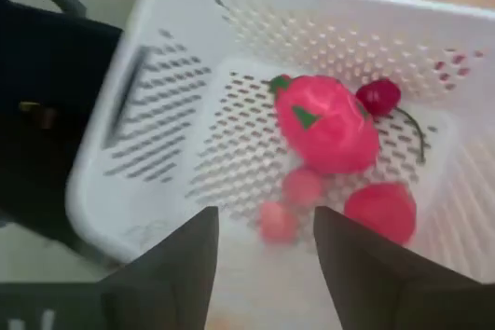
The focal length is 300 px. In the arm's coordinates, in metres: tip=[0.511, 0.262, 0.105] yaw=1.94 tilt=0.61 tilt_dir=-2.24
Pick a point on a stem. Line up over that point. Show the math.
Stem: pixel (421, 160)
Going straight down, the gripper lands at: (307, 214)
Offset right in the picture ~ 0.072 m
Offset up in the picture ~ 0.033 m
Picture right, in the arm's axes = (cos(yaw), sin(yaw)) = (cos(1.94), sin(1.94)) = (-0.361, 0.933)
Picture up, in the arm's axes = (-sin(yaw), cos(yaw)) = (-0.933, -0.361)
Move = offset right * picture right + offset up * picture up = 0.072 * (-0.361, 0.933) + 0.033 * (-0.933, -0.361) = (-0.057, 0.055) m
Goal = tip + move = (0.511, 0.262) + (-0.057, 0.055) = (0.454, 0.317) m
Distance to move = sqrt((-0.057)**2 + 0.055**2) = 0.079 m
Already lined up (within 0.02 m)? 0.079 >= 0.02, so no
